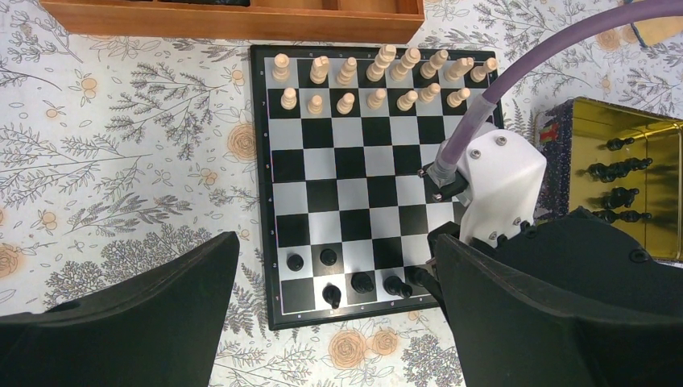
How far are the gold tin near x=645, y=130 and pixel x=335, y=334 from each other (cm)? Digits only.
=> 46
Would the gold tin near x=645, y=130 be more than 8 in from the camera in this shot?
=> Yes
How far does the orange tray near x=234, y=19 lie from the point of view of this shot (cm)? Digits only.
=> 33
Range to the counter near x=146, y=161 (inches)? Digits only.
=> 13
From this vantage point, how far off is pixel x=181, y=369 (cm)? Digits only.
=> 10
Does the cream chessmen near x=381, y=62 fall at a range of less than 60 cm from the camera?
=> Yes
